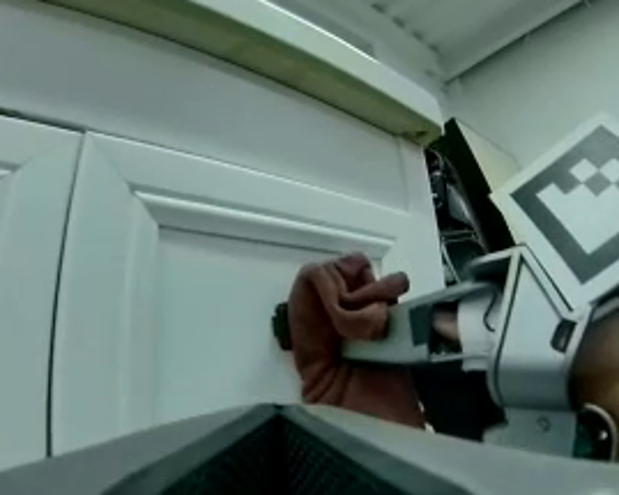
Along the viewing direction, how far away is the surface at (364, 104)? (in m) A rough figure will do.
~0.32 meters
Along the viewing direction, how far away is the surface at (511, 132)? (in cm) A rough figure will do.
~241 centimeters
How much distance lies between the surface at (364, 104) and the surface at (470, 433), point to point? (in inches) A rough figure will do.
~11 inches
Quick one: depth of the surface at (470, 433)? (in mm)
~158 millimeters
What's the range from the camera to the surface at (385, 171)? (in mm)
~345 millimeters
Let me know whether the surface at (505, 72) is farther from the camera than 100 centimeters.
Yes
